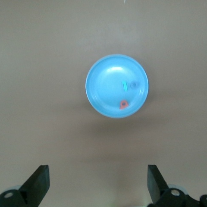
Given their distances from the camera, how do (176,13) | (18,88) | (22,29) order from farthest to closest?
(18,88)
(22,29)
(176,13)

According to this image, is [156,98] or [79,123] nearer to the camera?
[156,98]

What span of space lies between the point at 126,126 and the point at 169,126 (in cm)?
14.7

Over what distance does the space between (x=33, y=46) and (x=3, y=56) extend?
0.353ft

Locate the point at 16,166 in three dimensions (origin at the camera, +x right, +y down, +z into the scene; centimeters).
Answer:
(-33.8, 24.5, 65.2)

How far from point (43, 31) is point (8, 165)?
0.511 meters

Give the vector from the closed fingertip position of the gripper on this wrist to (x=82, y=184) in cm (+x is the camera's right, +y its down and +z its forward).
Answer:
(-7.5, 25.2, 48.3)

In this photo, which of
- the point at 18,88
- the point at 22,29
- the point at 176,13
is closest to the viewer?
the point at 176,13

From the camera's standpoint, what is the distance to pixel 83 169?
62.9 centimetres

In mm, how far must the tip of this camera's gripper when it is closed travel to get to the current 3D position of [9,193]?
81

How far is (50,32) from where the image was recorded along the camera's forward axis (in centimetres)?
52.5

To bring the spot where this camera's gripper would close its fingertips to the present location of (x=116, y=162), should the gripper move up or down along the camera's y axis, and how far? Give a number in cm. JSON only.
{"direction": "down", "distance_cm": 15.2}

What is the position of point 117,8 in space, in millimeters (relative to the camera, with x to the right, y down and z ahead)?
(42, -281, 493)

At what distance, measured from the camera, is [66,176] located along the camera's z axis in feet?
2.109

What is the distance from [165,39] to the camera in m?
0.501

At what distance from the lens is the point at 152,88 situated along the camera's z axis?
538 mm

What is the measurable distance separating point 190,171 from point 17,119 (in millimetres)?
653

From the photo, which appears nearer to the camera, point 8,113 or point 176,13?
point 176,13

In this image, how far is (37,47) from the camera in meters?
0.539

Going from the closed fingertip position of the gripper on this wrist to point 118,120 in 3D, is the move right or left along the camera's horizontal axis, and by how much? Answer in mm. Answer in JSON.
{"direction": "right", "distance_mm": 57}

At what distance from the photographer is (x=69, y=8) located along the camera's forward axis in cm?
50.4

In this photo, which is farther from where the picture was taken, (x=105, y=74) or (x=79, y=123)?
(x=79, y=123)

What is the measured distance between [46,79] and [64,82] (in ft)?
0.193

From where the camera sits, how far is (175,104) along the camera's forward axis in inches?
21.39

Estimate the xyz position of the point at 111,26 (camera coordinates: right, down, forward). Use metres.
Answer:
(0.026, -0.234, 0.505)

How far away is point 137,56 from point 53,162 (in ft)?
1.592

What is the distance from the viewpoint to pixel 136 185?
62.5cm
